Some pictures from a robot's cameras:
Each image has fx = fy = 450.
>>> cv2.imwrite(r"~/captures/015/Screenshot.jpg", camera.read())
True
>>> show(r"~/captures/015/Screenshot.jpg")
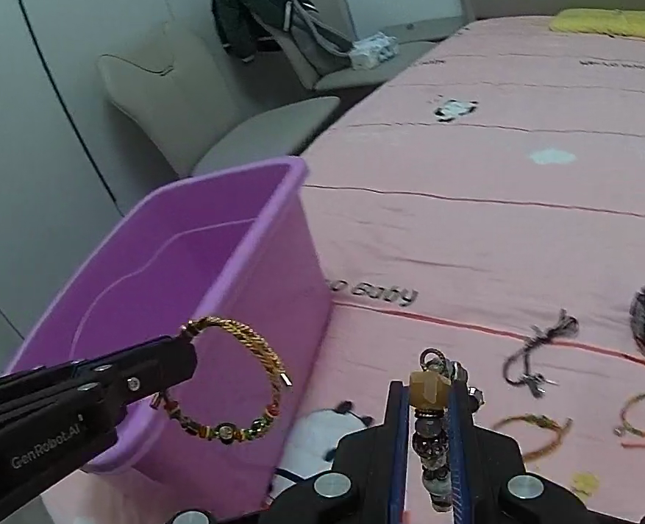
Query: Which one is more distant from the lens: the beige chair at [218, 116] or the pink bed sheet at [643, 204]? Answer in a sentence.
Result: Between the beige chair at [218, 116] and the pink bed sheet at [643, 204], the more distant from the lens is the beige chair.
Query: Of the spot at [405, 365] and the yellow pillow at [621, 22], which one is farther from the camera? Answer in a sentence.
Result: Between the spot at [405, 365] and the yellow pillow at [621, 22], the one that lies farther from the camera is the yellow pillow at [621, 22].
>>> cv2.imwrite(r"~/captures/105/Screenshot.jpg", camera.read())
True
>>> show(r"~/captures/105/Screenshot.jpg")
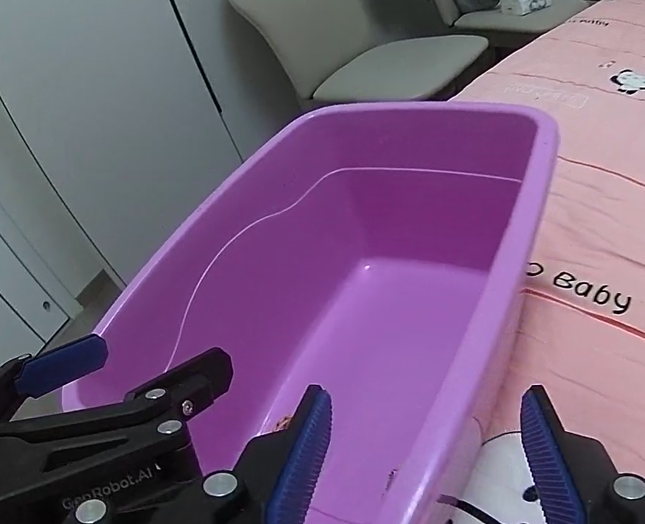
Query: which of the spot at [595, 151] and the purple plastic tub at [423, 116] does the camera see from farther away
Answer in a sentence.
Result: As for the spot at [595, 151] and the purple plastic tub at [423, 116], the farther away is the spot at [595, 151].
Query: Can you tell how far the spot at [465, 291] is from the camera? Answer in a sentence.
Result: In camera coordinates, the spot at [465, 291] has a depth of 17.2 inches.
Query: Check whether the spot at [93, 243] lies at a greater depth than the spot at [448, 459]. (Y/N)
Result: Y.
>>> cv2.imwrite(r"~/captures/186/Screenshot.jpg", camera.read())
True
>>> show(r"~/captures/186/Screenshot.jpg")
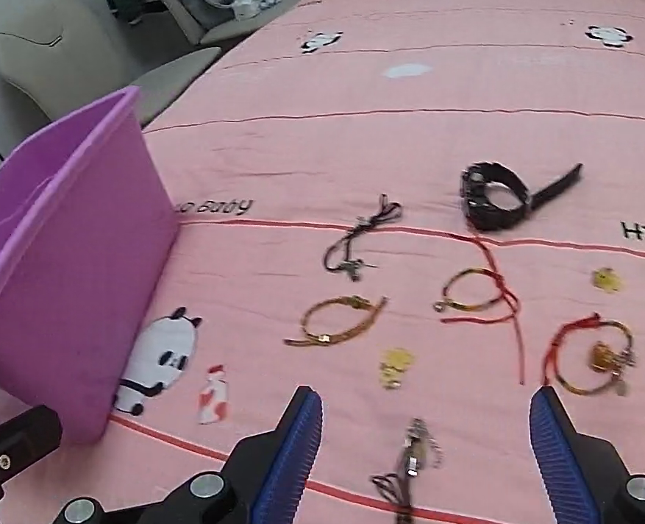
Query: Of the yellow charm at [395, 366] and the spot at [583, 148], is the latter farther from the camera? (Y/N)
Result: Y.
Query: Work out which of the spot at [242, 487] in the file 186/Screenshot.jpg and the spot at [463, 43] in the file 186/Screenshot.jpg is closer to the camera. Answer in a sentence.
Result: The nearer to the camera, of the spot at [242, 487] in the file 186/Screenshot.jpg and the spot at [463, 43] in the file 186/Screenshot.jpg, is the spot at [242, 487] in the file 186/Screenshot.jpg.
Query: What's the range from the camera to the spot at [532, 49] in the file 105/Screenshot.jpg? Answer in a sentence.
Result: The distance from the camera to the spot at [532, 49] in the file 105/Screenshot.jpg is 33.8 inches.
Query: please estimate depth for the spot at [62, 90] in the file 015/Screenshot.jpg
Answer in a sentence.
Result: The distance from the camera to the spot at [62, 90] in the file 015/Screenshot.jpg is 44.9 inches.
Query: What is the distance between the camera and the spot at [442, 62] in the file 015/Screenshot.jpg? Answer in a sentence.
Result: The range from the camera to the spot at [442, 62] in the file 015/Screenshot.jpg is 47.6 inches.
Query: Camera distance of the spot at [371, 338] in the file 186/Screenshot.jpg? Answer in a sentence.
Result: The spot at [371, 338] in the file 186/Screenshot.jpg appears at a camera distance of 13.7 inches.
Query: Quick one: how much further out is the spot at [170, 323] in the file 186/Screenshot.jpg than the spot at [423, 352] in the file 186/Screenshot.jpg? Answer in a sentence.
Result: The spot at [170, 323] in the file 186/Screenshot.jpg sits deeper in the scene than the spot at [423, 352] in the file 186/Screenshot.jpg, by 4.3 inches.
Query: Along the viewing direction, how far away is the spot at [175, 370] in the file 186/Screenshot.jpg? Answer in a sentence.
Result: The spot at [175, 370] in the file 186/Screenshot.jpg sits 15.4 inches from the camera.
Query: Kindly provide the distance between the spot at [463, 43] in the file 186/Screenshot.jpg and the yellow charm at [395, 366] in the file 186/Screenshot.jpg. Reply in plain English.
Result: Straight-line distance, the spot at [463, 43] in the file 186/Screenshot.jpg to the yellow charm at [395, 366] in the file 186/Screenshot.jpg: 25.4 inches.
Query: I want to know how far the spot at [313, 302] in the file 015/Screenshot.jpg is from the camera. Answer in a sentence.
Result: The spot at [313, 302] in the file 015/Screenshot.jpg sits 19.5 inches from the camera.
